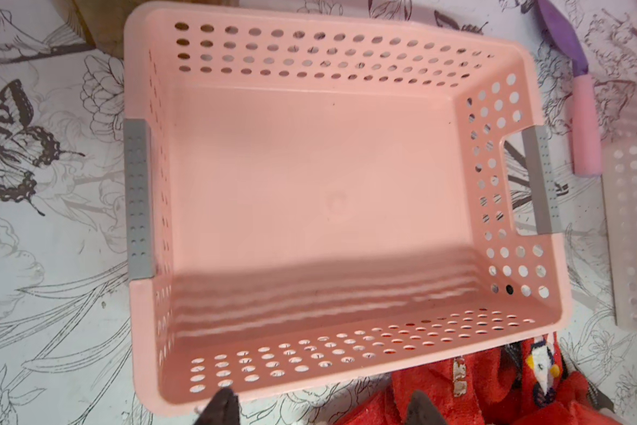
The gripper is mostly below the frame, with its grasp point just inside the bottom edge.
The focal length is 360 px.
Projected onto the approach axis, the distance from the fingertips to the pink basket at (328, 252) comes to 19.1 cm.
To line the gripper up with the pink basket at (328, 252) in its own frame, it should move 0.4 cm right and 8.2 cm down.
